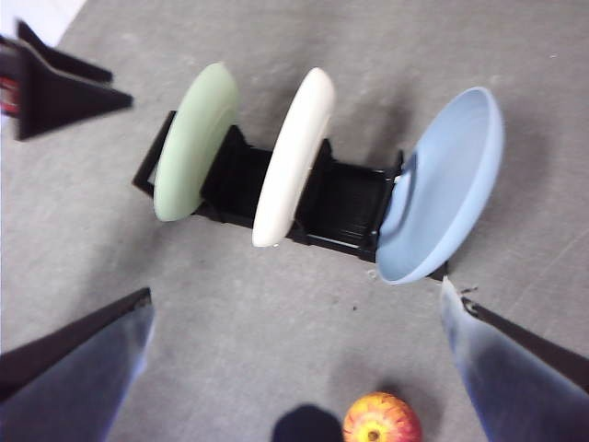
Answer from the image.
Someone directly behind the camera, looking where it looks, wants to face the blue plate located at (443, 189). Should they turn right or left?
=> right
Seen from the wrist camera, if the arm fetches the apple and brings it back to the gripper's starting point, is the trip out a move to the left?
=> no
